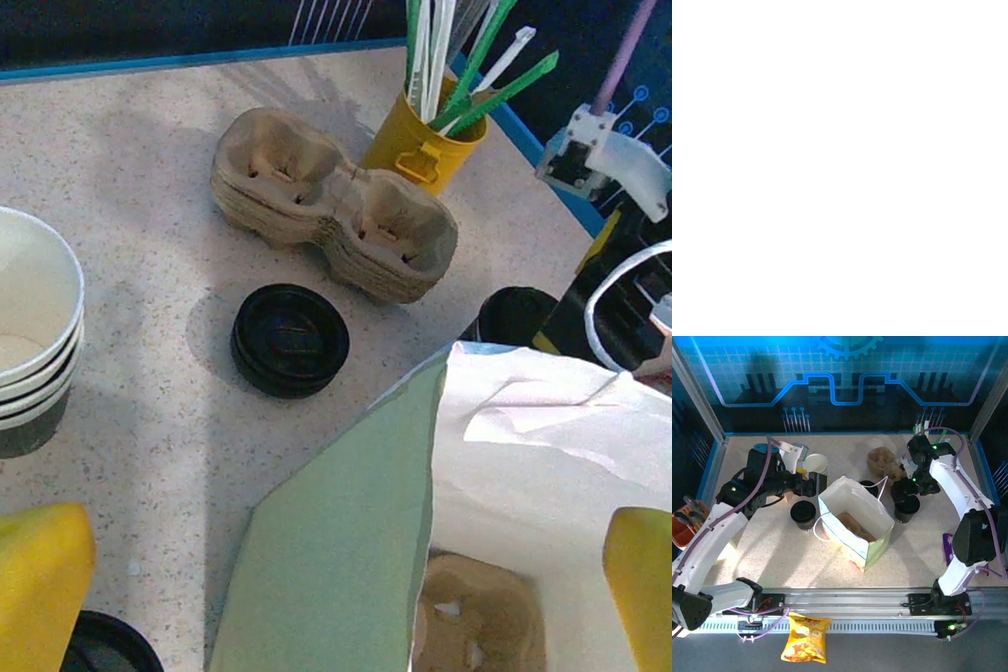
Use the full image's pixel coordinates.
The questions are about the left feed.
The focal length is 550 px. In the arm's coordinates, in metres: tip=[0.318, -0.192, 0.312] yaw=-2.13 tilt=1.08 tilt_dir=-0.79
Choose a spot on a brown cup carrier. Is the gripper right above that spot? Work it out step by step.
Brown cup carrier: pixel (479, 632)
Going straight down, the gripper lands at: (157, 634)
Offset right in the picture ≈ 0.227 m
Offset up in the picture ≈ 0.008 m
Picture right, in the arm's axes = (cos(yaw), sin(yaw)) = (cos(-2.13), sin(-2.13)) = (-0.531, -0.848)
Picture up, in the arm's axes = (-sin(yaw), cos(yaw)) = (0.848, -0.531)
Move = offset right * picture right + offset up * picture up = 0.227 * (-0.531, -0.848) + 0.008 * (0.848, -0.531) = (-0.114, -0.197) m
Target = tip + move = (0.318, -0.192) + (-0.114, -0.197) = (0.204, -0.389) m
Distance to move = sqrt((-0.114)^2 + (-0.197)^2) = 0.228 m
Lined up (within 0.02 m)? 0.228 >= 0.02, so no
